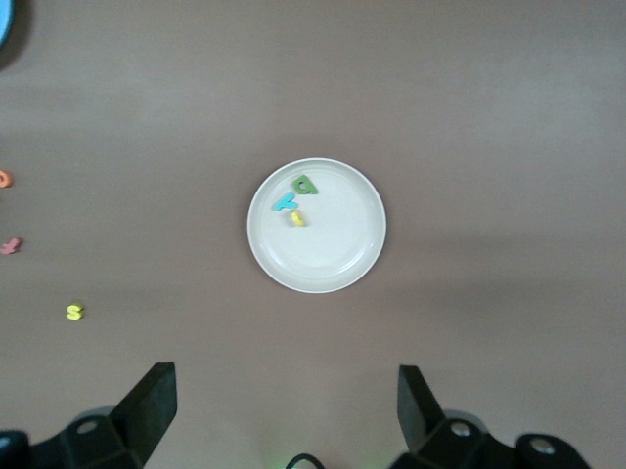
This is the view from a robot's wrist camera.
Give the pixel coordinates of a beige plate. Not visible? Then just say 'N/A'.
(x=333, y=254)

